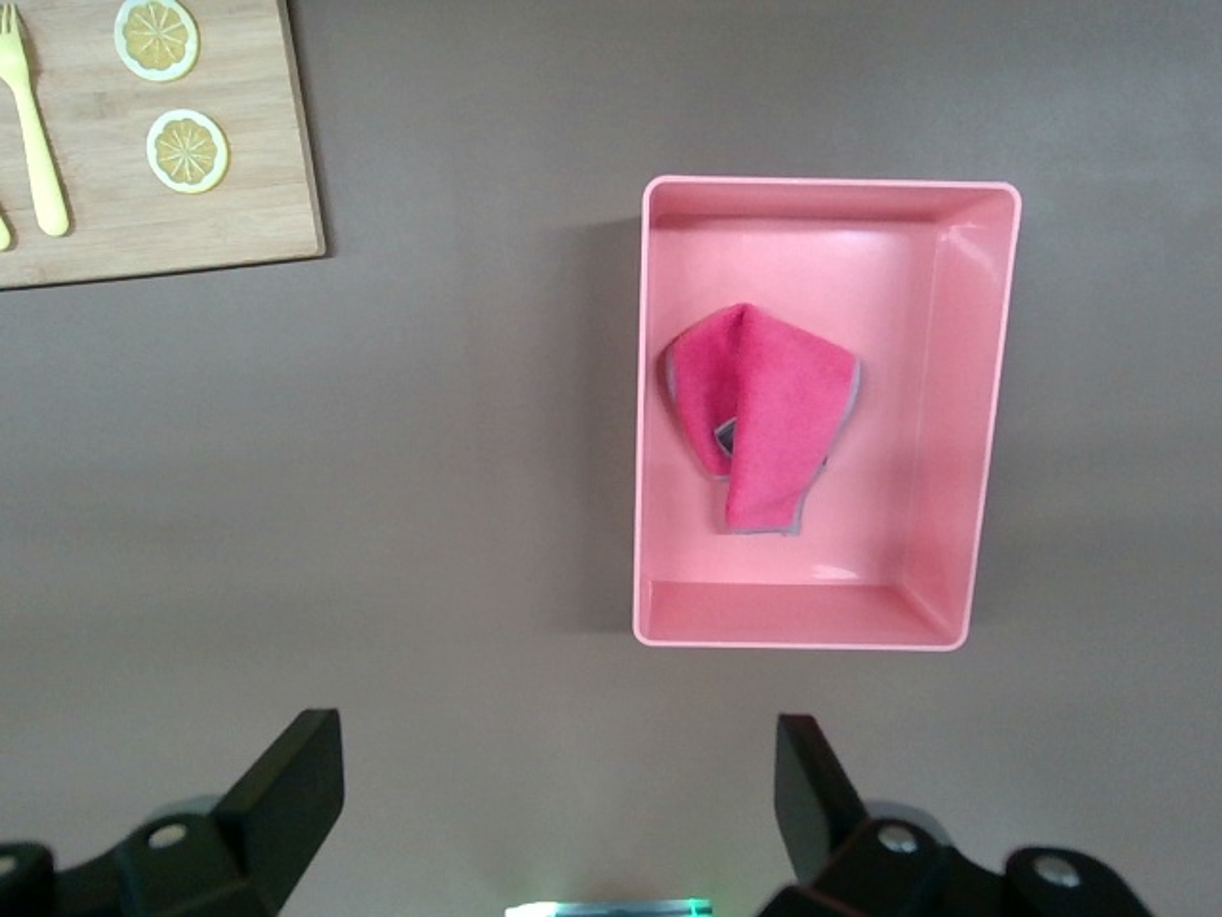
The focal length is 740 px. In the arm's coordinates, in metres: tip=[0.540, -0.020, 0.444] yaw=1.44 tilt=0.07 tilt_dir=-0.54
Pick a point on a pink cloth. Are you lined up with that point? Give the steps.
Pink cloth: pixel (760, 390)
Going straight down, the gripper lands at: (612, 435)
Gap right in the picture ≈ 0.113 m
Gap up in the picture ≈ 0.039 m
Picture right, in the arm's axes = (cos(yaw), sin(yaw)) = (cos(1.44), sin(1.44)) = (0.130, 0.991)
Picture up, in the arm's axes = (-sin(yaw), cos(yaw)) = (-0.991, 0.130)
Move = gap right × picture right + gap up × picture up = 0.113 × (0.130, 0.991) + 0.039 × (-0.991, 0.130) = (-0.024, 0.117) m
Target = tip + move = (0.540, -0.020) + (-0.024, 0.117) = (0.516, 0.097) m
Distance to move = √((-0.024)² + 0.117²) = 0.119 m
Lined up (within 0.02 m)? 0.119 ≥ 0.02, so no
